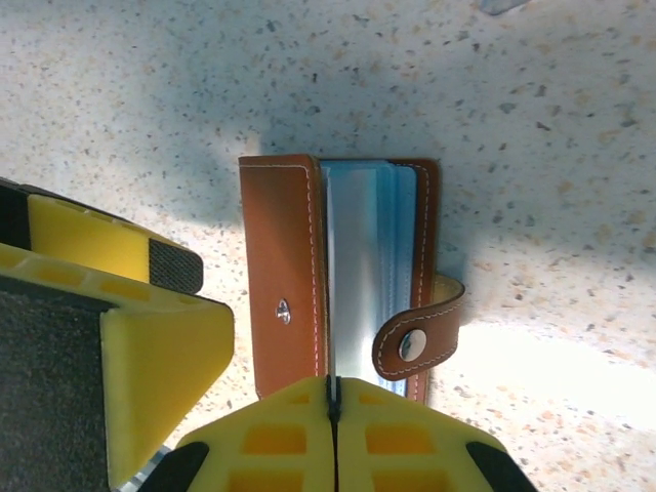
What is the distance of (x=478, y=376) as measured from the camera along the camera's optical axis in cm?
14.7

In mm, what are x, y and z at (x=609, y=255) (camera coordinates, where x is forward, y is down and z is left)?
(118, 2, -83)

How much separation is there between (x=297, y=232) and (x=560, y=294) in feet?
0.280

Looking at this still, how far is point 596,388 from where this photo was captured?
0.419 ft

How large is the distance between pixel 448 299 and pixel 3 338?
11.4 cm

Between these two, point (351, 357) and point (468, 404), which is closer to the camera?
point (351, 357)

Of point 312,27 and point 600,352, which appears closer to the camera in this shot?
point 600,352

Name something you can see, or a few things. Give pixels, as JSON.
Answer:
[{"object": "thin grey-white credit card", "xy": [334, 305]}]

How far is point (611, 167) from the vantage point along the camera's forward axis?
11.3cm

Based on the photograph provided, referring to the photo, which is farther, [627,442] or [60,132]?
[60,132]

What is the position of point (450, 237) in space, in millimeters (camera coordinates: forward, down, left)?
(141, -5, -43)

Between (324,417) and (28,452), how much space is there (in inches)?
1.93

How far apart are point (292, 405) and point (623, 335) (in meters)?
0.106

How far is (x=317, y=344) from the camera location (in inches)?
4.92

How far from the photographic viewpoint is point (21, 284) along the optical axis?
0.065 m

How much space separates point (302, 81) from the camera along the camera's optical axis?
15.8 centimetres

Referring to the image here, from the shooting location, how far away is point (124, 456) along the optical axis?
0.072 meters

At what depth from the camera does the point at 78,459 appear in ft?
0.225
